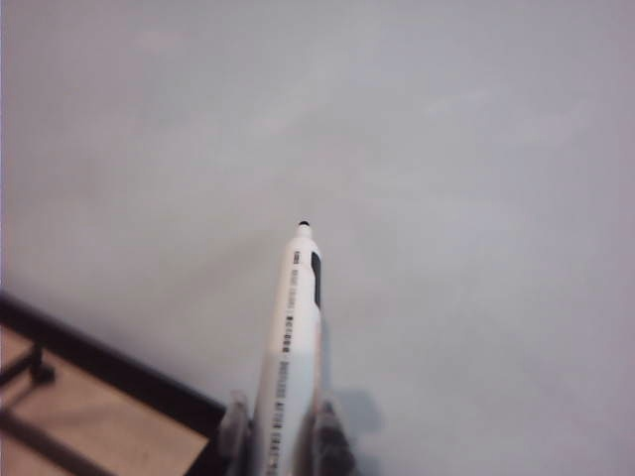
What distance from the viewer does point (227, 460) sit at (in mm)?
74

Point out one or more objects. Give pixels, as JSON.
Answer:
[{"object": "pen", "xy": [296, 318]}, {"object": "board", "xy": [446, 149]}]
